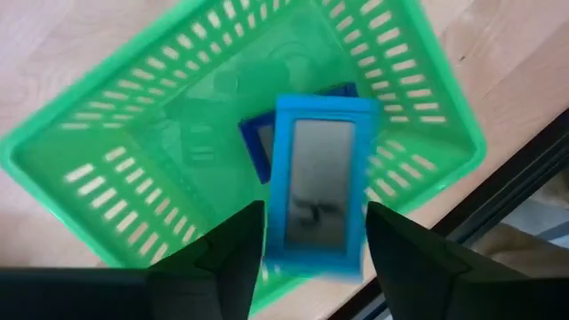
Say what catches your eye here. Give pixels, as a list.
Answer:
- green plastic mesh basket [106, 169]

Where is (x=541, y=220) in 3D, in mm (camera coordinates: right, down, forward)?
(194, 44, 216)

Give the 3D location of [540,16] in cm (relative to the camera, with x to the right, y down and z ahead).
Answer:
(15.7, -9.0, 17.6)

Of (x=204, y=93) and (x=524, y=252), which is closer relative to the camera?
(x=204, y=93)

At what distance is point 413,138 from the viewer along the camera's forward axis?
15.5cm

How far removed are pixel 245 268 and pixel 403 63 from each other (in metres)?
0.11

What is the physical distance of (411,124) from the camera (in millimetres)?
154

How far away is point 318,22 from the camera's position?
0.521 feet

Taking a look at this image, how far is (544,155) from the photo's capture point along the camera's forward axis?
0.20m

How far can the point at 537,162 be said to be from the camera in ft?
0.65

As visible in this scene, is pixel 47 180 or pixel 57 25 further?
pixel 57 25

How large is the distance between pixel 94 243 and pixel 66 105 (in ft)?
0.18

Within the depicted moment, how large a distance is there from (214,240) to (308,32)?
0.13 meters

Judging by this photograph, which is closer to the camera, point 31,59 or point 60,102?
point 60,102

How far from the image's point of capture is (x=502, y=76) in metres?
0.18

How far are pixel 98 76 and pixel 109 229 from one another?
65 mm

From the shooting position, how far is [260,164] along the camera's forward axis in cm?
16.2

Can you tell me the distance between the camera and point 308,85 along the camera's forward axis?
0.17 metres
